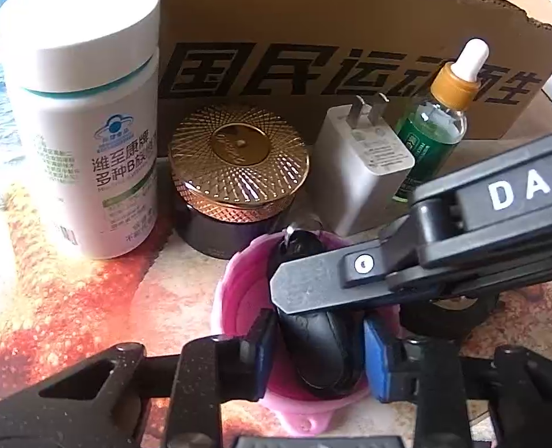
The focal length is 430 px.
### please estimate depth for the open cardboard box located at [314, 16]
It's 16.9 centimeters away.

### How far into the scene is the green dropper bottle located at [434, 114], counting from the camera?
Somewhere near 19.6 centimeters.

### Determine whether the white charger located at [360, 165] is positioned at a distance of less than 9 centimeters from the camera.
no

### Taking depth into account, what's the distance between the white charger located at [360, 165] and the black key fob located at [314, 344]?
About 8.3 centimeters apart.

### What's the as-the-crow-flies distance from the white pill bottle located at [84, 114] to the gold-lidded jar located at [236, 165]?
They're about 6.9 centimeters apart.

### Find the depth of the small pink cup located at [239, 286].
Close to 15.8 centimeters.

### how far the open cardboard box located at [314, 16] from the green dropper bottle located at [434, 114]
They're about 7.6 centimeters apart.

